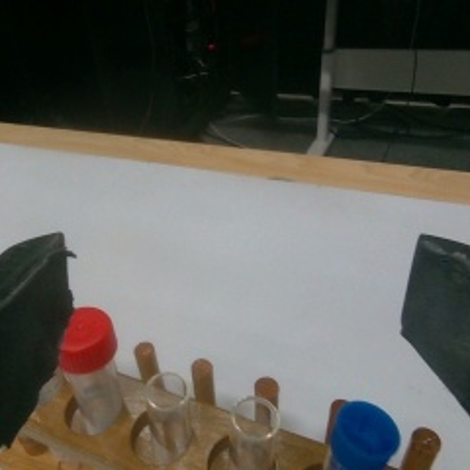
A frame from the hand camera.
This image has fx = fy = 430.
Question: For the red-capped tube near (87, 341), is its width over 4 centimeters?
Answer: No

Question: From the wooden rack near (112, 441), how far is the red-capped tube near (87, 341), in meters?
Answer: 0.046 meters

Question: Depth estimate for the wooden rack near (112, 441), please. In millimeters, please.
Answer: 154 millimeters

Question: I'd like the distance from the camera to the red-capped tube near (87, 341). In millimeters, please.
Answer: 134 millimeters

